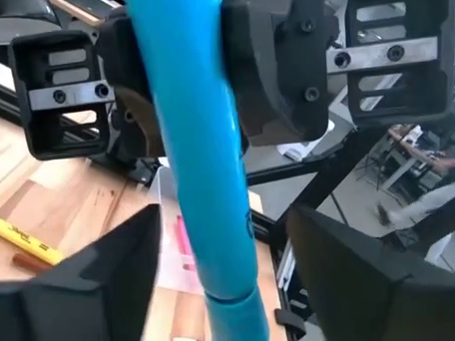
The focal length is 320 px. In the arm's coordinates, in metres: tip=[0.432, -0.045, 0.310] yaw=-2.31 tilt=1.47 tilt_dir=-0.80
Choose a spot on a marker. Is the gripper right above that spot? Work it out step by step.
Marker: pixel (196, 153)
Spot straight below the gripper: below the picture
Gap right in the picture: about -0.024 m
Gap up in the picture: about -0.012 m (measured in the arm's xy plane; from this camera angle, the point appears above the landing spot)
Picture right, in the arm's axes = (cos(yaw), sin(yaw)) = (cos(-2.31), sin(-2.31)) = (-0.674, -0.739)
Picture up, in the arm's axes = (-sin(yaw), cos(yaw)) = (0.739, -0.674)
Move = gap right * picture right + gap up * picture up = -0.024 * (-0.674, -0.739) + (-0.012) * (0.739, -0.674) = (0.007, 0.026) m
New position = tip + move = (0.432, -0.045) + (0.007, 0.026) = (0.439, -0.019) m
Distance to move = sqrt(0.007^2 + 0.026^2) = 0.027 m
Lined up (within 0.02 m)? 0.027 >= 0.02, so no
